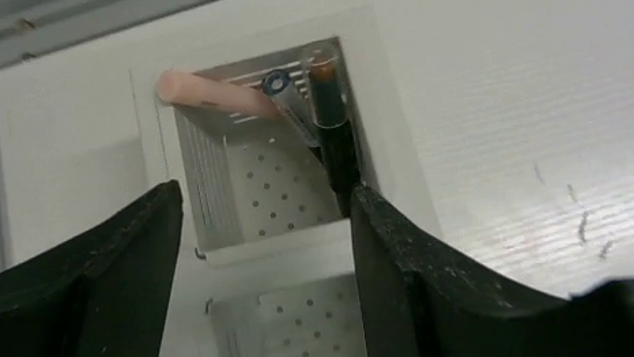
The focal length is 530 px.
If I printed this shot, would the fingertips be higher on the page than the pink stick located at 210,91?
No.
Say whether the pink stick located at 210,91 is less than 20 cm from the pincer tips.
Yes.
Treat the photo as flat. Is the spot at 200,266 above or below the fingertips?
Below.
